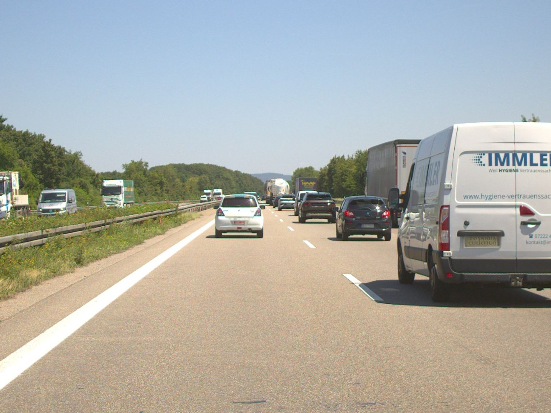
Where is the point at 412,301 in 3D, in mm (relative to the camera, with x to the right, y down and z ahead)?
(1881, 1293, 17392)

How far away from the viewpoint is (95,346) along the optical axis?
1218cm

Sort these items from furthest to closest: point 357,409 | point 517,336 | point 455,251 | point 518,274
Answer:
point 455,251 → point 518,274 → point 517,336 → point 357,409

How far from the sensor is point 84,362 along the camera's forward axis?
1104 cm

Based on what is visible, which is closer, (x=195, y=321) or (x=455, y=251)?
(x=195, y=321)

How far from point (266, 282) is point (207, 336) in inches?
296

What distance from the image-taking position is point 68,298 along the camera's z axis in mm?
17671

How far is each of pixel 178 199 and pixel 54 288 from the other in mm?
52517

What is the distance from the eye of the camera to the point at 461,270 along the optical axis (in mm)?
16176

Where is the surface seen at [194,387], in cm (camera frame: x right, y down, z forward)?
(-62, 137, 958)

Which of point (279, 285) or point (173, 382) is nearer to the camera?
point (173, 382)

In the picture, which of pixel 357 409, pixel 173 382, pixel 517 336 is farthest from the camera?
pixel 517 336

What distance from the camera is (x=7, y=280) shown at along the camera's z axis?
1912cm

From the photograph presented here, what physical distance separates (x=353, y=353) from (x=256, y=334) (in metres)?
1.82

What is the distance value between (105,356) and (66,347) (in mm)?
814

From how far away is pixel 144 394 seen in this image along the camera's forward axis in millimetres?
9337

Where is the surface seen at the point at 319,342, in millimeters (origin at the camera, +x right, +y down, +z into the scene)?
(436, 1350, 12626)

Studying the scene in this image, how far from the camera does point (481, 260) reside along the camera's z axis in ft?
51.4

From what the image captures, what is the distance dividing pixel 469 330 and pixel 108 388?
5.37 meters

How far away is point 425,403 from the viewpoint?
912 cm

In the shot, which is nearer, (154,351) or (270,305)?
(154,351)

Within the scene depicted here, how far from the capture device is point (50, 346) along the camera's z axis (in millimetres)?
12208

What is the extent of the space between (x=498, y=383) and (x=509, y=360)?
1368 millimetres
